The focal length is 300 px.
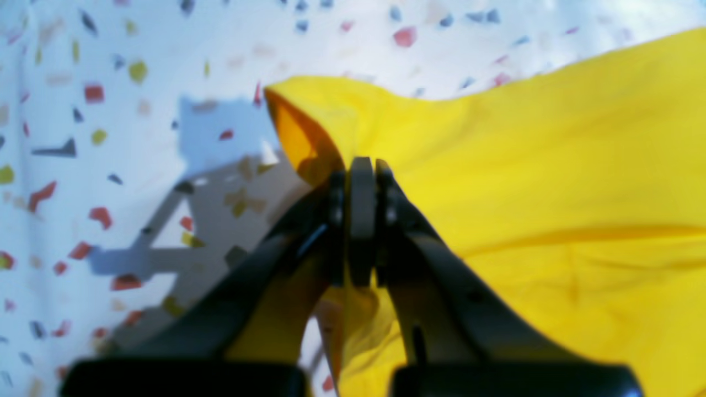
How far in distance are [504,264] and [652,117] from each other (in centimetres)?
12.3

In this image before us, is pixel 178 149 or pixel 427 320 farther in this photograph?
pixel 178 149

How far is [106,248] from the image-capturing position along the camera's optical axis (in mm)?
156

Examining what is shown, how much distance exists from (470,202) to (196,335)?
0.138 metres

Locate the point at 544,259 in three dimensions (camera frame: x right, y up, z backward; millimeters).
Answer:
(102, -32, -163)

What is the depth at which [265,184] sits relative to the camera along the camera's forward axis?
0.538 feet

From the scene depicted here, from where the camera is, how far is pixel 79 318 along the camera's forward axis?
15.3 cm

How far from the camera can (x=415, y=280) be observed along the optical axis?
0.260 feet

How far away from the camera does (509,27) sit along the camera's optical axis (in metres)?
0.177

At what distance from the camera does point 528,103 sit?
0.543ft

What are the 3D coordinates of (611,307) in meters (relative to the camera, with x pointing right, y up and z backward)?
(0.140, -0.059, -0.164)

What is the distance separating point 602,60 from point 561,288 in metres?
0.138

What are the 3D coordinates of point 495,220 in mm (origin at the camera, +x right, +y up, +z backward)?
(72, -10, -158)

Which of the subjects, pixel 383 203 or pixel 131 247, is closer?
pixel 383 203

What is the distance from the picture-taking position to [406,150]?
0.506 ft

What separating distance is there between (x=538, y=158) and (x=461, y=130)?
4.6 cm

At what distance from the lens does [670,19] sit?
7.25 inches

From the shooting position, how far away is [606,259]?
16.5 cm

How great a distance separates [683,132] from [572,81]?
0.233 feet

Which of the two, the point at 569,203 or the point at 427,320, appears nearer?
the point at 427,320

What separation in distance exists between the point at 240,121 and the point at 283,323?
0.126m
